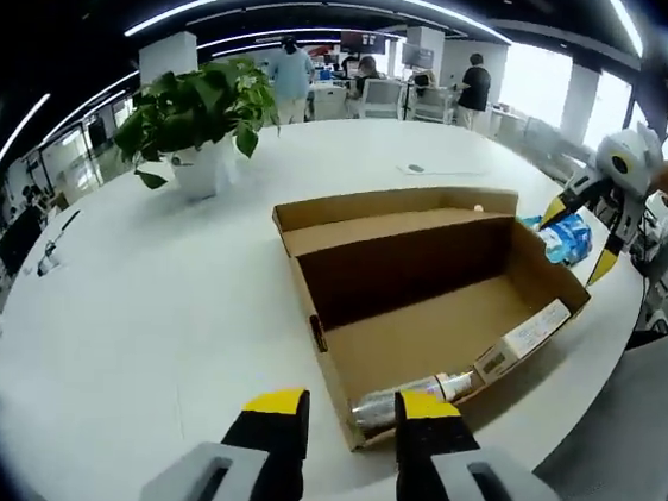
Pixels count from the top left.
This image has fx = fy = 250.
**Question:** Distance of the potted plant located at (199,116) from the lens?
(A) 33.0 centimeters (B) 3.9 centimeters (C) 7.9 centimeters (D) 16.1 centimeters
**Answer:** A

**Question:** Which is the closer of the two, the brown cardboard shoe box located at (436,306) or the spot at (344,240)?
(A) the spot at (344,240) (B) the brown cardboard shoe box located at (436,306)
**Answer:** A

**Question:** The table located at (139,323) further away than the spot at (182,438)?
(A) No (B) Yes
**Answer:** B

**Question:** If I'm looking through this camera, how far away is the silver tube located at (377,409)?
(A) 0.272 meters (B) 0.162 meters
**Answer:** B

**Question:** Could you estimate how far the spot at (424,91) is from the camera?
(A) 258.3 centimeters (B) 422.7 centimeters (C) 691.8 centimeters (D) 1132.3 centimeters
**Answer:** A

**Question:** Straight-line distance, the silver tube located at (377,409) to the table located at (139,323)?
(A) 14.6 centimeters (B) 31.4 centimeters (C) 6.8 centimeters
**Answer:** B

